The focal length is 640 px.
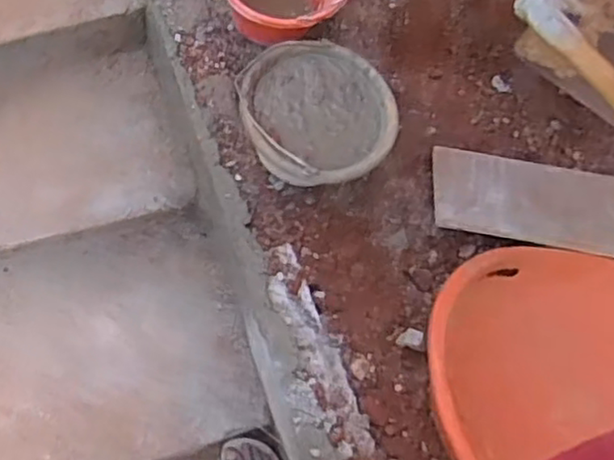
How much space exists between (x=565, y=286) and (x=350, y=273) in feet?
1.08

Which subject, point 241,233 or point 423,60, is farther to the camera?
point 423,60

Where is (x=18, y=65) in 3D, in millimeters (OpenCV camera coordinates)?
(-626, -353, 1286)

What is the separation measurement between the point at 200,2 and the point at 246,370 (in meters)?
0.75

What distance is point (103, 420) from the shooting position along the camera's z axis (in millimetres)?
1267

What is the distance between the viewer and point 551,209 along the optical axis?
1241 mm

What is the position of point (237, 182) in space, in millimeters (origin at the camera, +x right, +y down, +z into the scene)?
(-129, -88, 1201)

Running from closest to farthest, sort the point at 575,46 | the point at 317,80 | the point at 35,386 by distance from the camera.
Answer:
the point at 575,46 → the point at 317,80 → the point at 35,386

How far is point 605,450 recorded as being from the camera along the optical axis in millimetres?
328

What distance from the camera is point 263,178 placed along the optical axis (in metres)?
1.22

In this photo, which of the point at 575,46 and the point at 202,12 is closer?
the point at 575,46

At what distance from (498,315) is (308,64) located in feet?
1.66

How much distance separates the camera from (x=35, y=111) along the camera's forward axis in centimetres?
131.7

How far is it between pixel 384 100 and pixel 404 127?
159 mm

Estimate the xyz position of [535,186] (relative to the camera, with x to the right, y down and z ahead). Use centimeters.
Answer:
(37.4, -9.1, 125.8)

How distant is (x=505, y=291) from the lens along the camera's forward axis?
1197 mm

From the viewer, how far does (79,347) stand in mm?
1293

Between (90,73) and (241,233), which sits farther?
(90,73)

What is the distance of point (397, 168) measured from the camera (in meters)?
1.26

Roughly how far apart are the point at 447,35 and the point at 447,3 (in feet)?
0.26

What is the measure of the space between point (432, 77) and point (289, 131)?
381 millimetres

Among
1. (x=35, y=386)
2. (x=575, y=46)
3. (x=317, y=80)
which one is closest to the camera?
(x=575, y=46)

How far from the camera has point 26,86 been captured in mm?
1341
